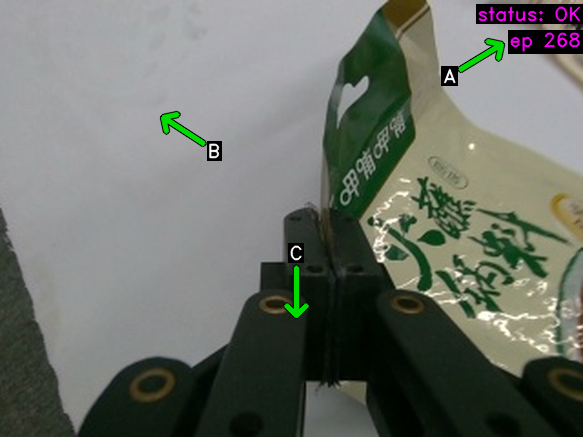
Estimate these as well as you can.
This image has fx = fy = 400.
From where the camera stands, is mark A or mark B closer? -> Mark B
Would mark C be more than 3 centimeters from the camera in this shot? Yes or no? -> Yes
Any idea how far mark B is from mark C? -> 14.7 centimeters
